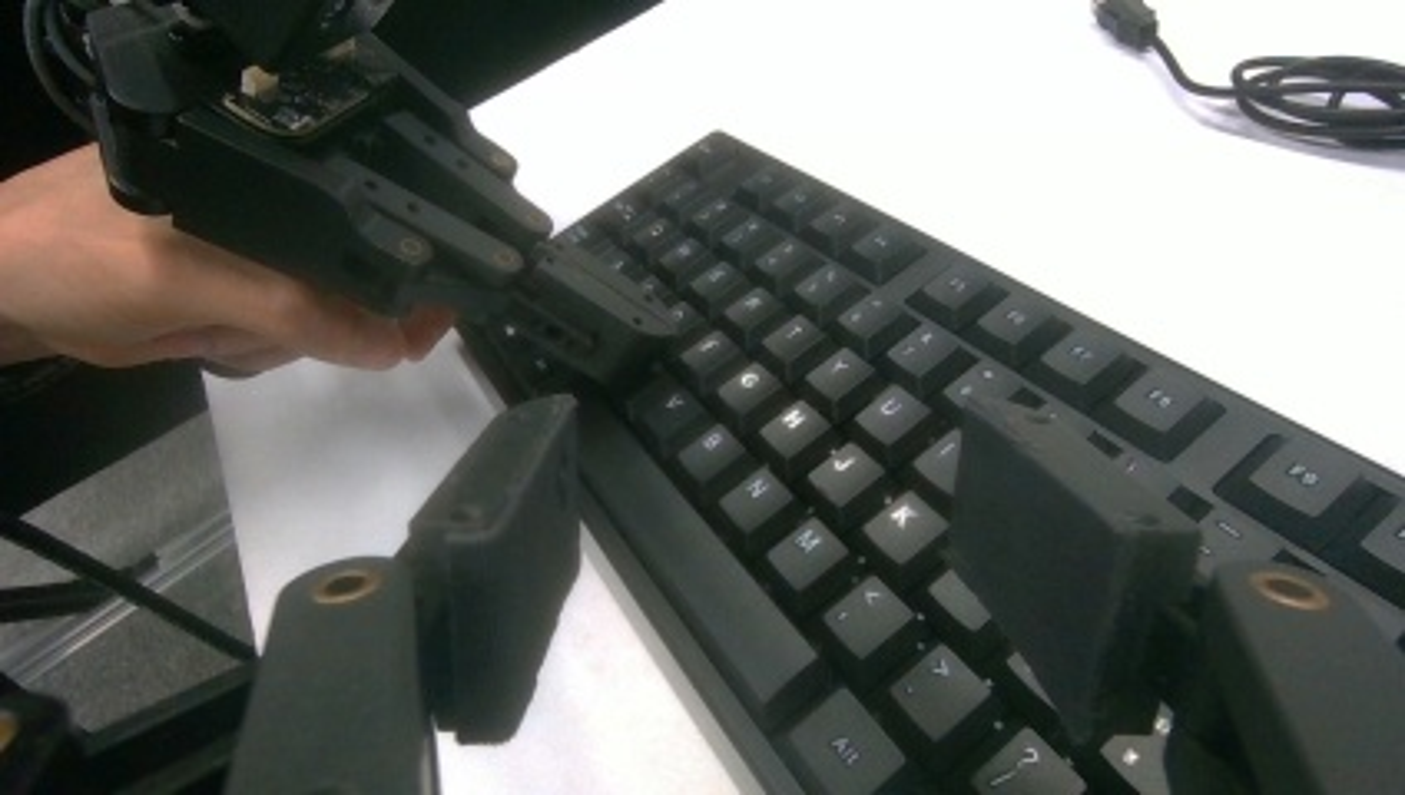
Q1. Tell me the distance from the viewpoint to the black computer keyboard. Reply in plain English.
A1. It's 0.166 meters away.

